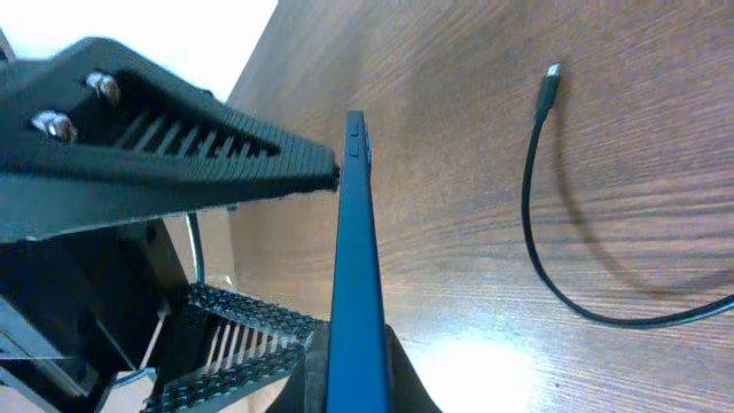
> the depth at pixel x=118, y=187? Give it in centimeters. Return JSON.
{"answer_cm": 7.8}
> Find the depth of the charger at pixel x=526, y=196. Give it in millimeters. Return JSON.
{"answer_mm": 219}
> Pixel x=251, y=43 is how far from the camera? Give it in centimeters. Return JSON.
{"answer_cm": 66.9}
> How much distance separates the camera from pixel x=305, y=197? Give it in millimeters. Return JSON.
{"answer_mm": 523}
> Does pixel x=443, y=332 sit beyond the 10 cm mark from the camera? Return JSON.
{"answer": true}
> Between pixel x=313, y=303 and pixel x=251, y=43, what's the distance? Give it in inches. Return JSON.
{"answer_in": 18.7}
